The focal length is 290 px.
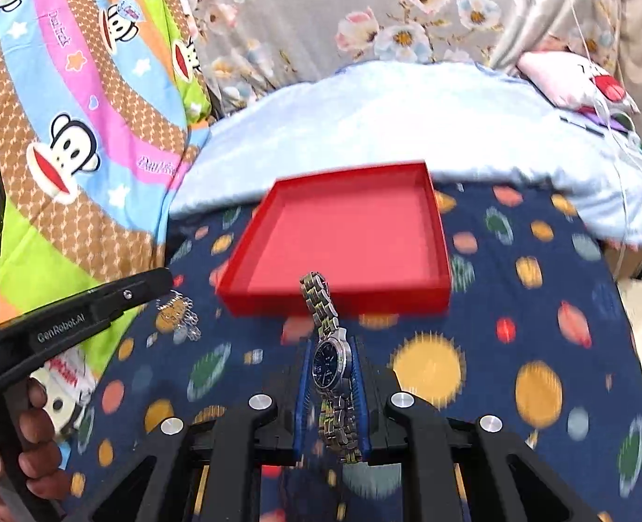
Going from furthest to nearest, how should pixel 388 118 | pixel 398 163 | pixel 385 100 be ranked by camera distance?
pixel 385 100 > pixel 388 118 > pixel 398 163

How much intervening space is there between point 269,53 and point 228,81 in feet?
0.73

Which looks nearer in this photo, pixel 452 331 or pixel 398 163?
pixel 452 331

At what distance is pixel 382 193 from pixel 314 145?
0.698 ft

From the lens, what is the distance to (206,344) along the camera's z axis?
31.4cm

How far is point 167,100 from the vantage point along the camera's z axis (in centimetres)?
69.5

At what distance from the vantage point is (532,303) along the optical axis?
0.776 feet

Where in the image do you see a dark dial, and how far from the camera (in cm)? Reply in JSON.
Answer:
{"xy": [328, 358], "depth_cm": 10.7}

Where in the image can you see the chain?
(180, 316)

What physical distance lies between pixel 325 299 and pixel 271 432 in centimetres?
7.1

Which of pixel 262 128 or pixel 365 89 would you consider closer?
pixel 262 128

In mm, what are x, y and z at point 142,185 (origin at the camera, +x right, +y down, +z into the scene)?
(-418, -182, 571)

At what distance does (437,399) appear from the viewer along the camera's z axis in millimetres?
206

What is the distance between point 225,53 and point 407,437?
133.5cm

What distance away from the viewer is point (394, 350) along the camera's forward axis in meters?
0.25

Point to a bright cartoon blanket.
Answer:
(73, 125)

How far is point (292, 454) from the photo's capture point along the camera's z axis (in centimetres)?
5.9

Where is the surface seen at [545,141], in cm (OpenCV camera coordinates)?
(44.4, -24.8, 41.4)

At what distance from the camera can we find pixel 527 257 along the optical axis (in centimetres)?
27.9

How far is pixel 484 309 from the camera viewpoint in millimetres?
252
